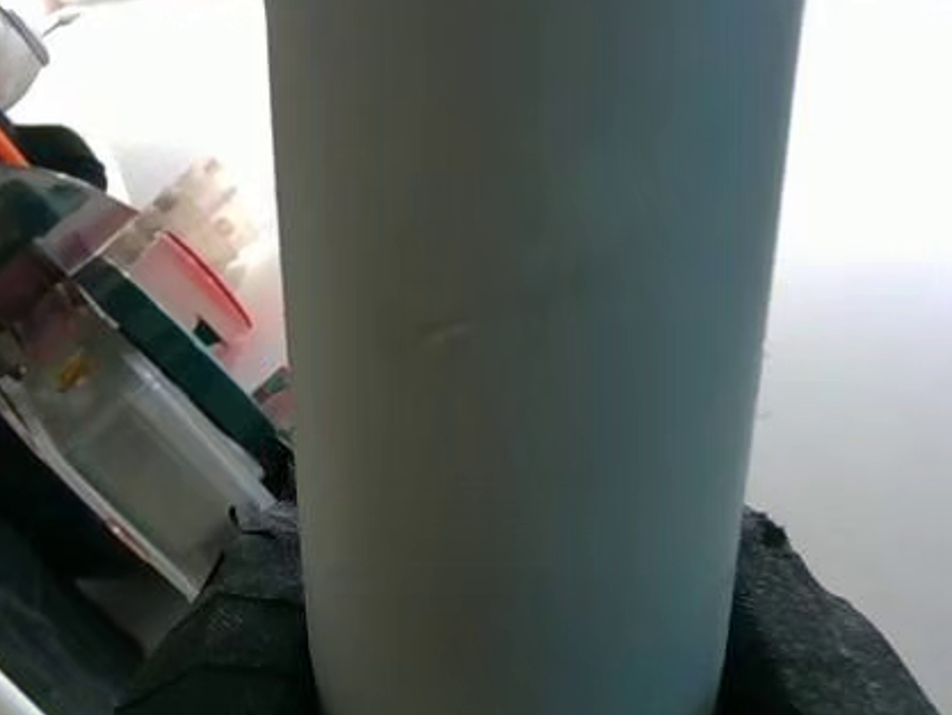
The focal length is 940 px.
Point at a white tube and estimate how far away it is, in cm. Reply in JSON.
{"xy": [535, 74], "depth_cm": 5.2}
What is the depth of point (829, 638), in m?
0.066
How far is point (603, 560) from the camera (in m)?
0.057
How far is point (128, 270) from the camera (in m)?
1.348
